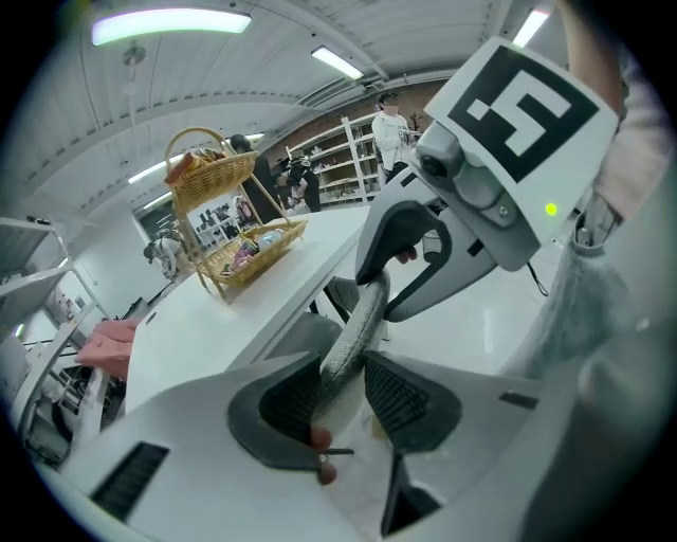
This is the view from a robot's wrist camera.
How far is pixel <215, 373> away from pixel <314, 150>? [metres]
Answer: 5.11m
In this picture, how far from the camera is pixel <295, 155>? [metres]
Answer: 4.06m
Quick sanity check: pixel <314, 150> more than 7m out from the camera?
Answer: no
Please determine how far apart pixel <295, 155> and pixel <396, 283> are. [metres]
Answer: 4.88m
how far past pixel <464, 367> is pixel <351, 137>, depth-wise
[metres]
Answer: 2.29m
